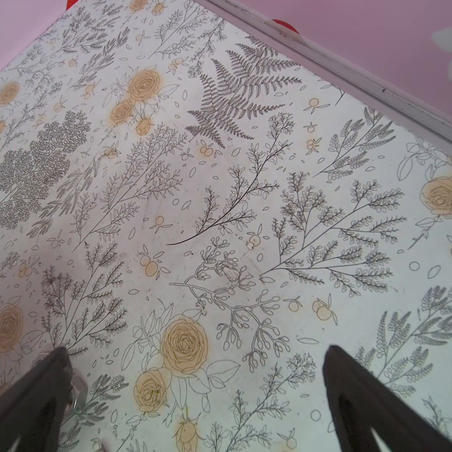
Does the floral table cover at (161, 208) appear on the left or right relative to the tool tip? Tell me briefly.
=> The answer is left.
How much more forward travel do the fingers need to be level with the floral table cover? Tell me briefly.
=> About 16.6 cm along the axis.
